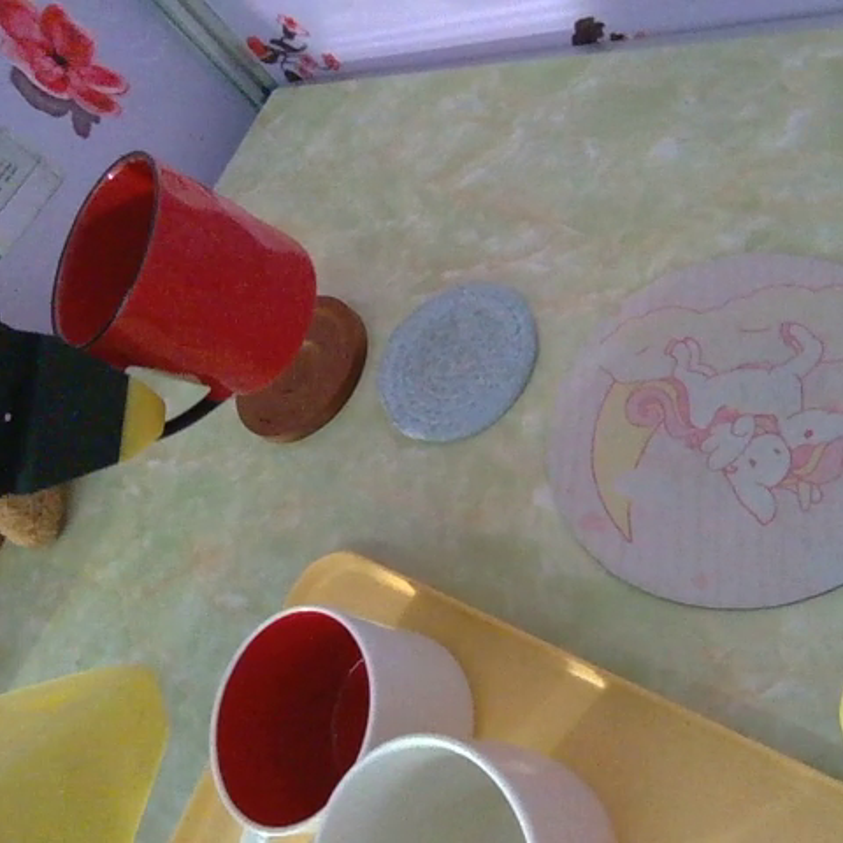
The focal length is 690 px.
Q: The gripper's maximum opening is 20 centimetres. Is the grey coaster @ (459, 360) narrow enough to go between the fingers?
A: yes
Q: Which way across the photo must the grey coaster @ (459, 360) be dragged so that it reaches the thin dark handle? Answer right or left.
A: left
Q: Is the 30 centimetres opening of the gripper too small for the cup?
A: no
